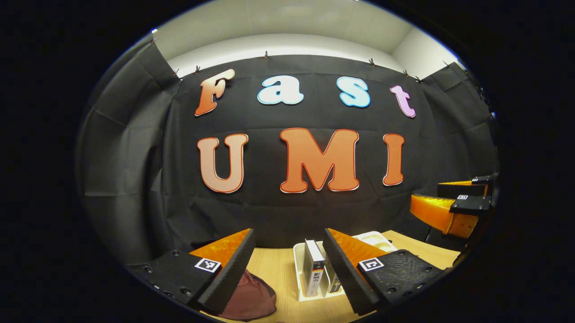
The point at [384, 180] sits 0.624 m from the camera.
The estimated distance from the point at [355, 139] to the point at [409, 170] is 0.454 m.
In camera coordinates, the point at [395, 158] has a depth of 0.616 m.
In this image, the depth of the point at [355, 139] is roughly 0.608 m.
